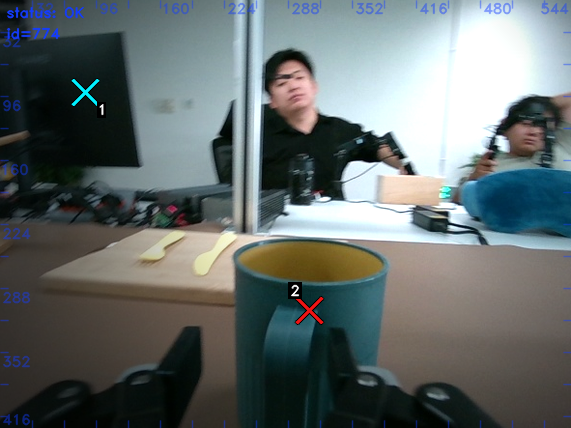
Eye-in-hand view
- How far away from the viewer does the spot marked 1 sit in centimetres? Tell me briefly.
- The camera sees the spot marked 1 at a depth of 95.4 cm.
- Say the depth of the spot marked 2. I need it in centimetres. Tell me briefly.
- The spot marked 2 is at a depth of 16.2 cm.
